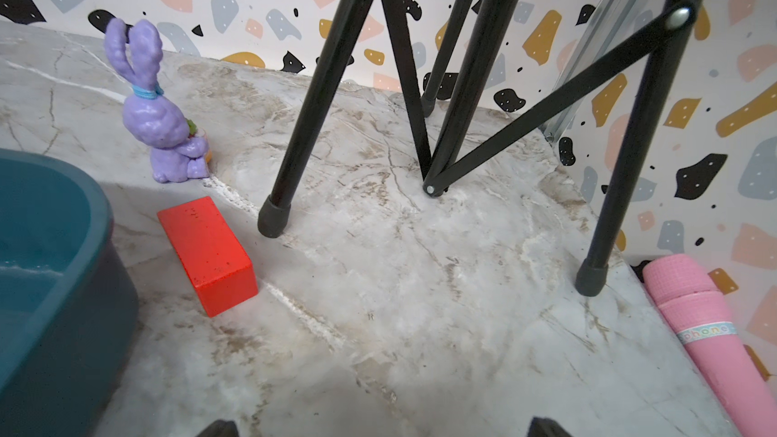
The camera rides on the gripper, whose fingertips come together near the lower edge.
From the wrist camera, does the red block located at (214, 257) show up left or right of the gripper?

Left.

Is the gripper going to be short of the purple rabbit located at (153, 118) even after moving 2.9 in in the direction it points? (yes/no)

Yes.

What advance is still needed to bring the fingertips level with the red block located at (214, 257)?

7.9 cm.

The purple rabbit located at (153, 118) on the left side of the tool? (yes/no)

Yes.

